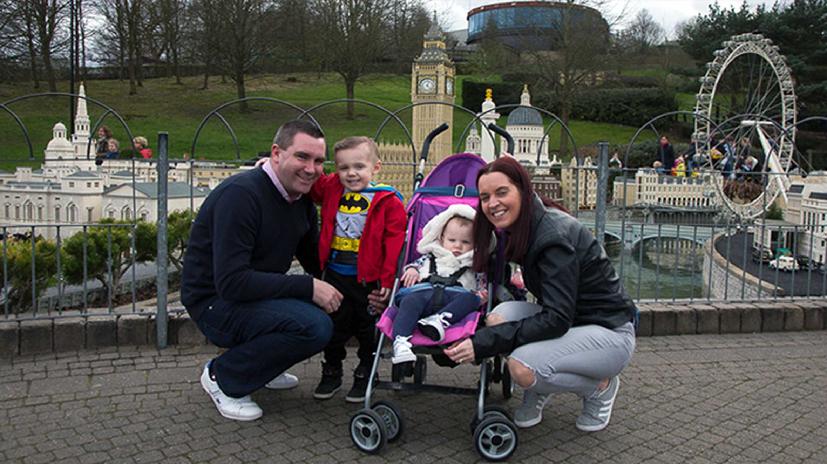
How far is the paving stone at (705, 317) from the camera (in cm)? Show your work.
Opposite edges: (705, 304), (705, 333)
True size ≈ 24.5 cm
Size in the image = 333 − 304 = 29 px
Focal length ≈ 630 px
Distance from the camera = focal length × true size ÷ size in the image = 630 × 24.5 ÷ 29 = 532.2 cm
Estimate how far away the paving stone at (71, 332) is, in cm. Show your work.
Opposite edges: (69, 318), (69, 350)
True size ≈ 22.8 cm
Size in the image = 350 − 318 = 32 px
Distance from the camera = focal length × true size ÷ size in the image = 630 × 22.8 ÷ 32 = 448.9 cm
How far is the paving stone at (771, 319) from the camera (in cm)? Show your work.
Opposite edges: (770, 304), (770, 332)
True size ≈ 23.8 cm
Size in the image = 332 − 304 = 28 px
Distance from the camera = focal length × true size ÷ size in the image = 630 × 23.8 ÷ 28 = 535.5 cm
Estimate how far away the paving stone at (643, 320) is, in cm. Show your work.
Opposite edges: (644, 308), (644, 336)
True size ≈ 23.2 cm
Size in the image = 336 − 308 = 28 px
Distance from the camera = focal length × true size ÷ size in the image = 630 × 23.2 ÷ 28 = 522.0 cm
